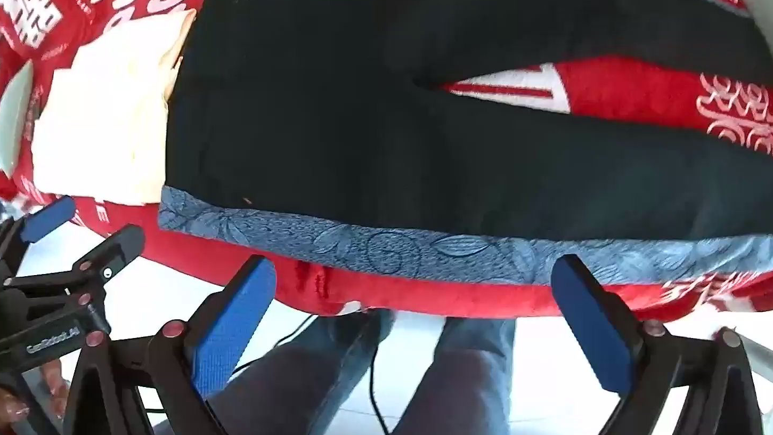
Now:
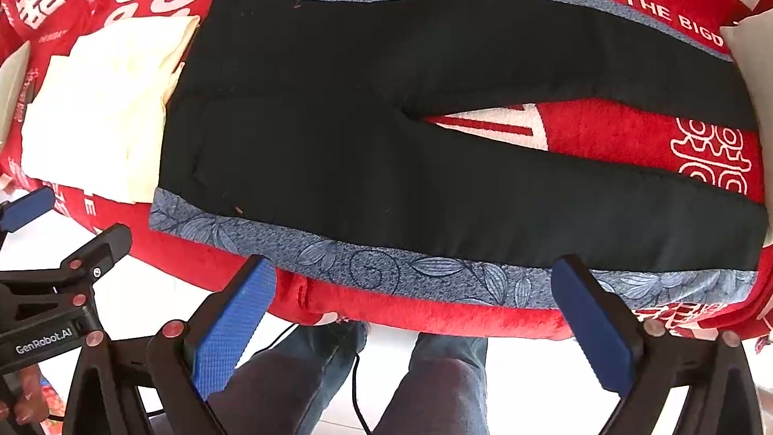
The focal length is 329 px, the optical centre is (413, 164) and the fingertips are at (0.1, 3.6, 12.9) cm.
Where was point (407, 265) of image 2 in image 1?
[428, 246]
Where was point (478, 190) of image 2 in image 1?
[499, 160]
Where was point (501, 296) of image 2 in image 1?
[530, 273]
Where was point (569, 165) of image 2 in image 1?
[593, 129]
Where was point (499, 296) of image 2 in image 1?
[528, 273]
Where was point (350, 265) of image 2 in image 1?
[367, 250]
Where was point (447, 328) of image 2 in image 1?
[476, 310]
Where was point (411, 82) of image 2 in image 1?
[420, 52]
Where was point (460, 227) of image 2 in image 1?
[484, 201]
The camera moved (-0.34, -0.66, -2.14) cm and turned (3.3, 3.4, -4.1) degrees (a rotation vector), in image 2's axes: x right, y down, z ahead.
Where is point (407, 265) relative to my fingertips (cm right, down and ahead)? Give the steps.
In image 1: (428, 246)
Lens distortion: small
Corrected for the turn = (428, 246) rotated by (-3.3, -3.4, 4.1) degrees = (402, 267)
Disparity in x = 402 - 407 = -5 px, too small to triangulate
Depth by eye ≈ 29.4 cm
Right of the camera ≈ -0.5 cm
Down from the camera ≈ 9.3 cm
From the fingertips = (right, down, depth) - fingertips = (-0.5, 9.3, 29.4) - (0.1, 3.6, 12.9) = (-0.6, 5.7, 16.5) cm
Between the fingers? no
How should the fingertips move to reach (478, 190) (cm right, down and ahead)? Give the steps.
In image 1: (499, 160)
Lens distortion: small
Corrected for the turn = (499, 160) rotated by (-3.3, -3.4, 4.1) degrees = (478, 184)
Disparity in y = 184 - 190 = -6 px, too small to triangulate
Depth by eye ≈ 28.2 cm
Right of the camera = (x - centre x) * depth / focal length = (478 - 413) * 28.2 / 329 = 5.6 cm
Down from the camera = (y - centre y) * depth / focal length = (190 - 164) * 28.2 / 329 = 2.2 cm
From the fingertips = (right, down, depth) - fingertips = (5.6, 2.2, 28.2) - (0.1, 3.6, 12.9) = (5.5, -1.4, 15.3) cm
Between the fingers? no
